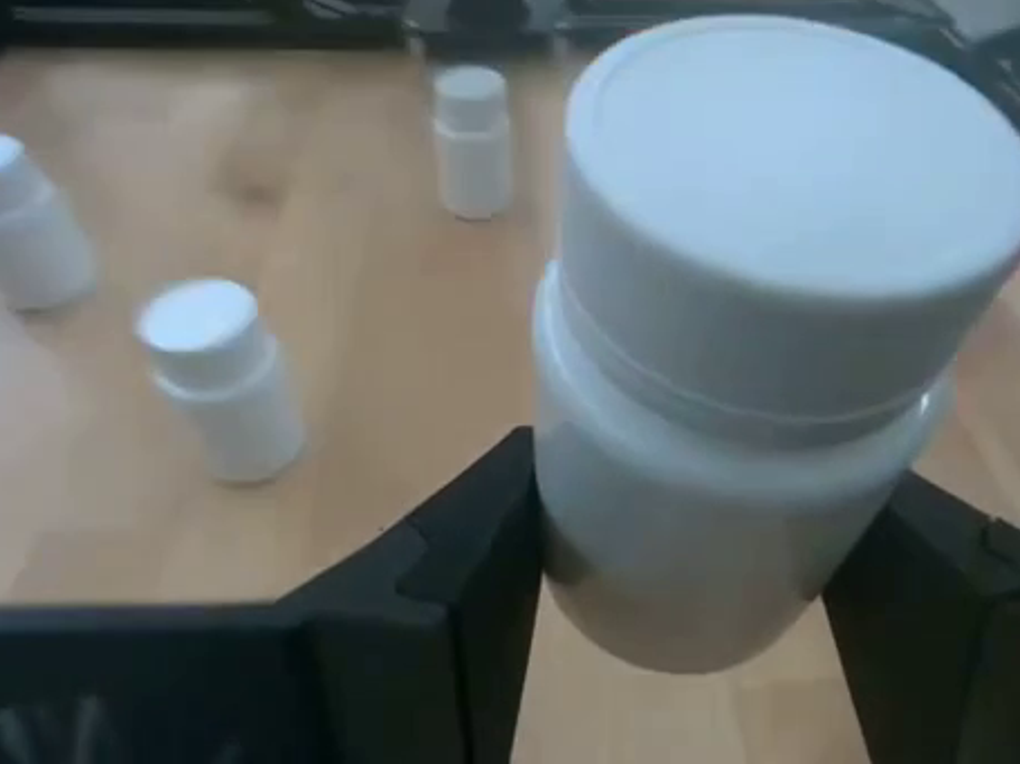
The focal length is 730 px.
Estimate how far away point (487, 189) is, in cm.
40.0
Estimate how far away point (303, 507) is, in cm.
27.4
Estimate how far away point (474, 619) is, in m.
0.07
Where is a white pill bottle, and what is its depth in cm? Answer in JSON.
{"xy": [801, 211], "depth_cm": 5.4}
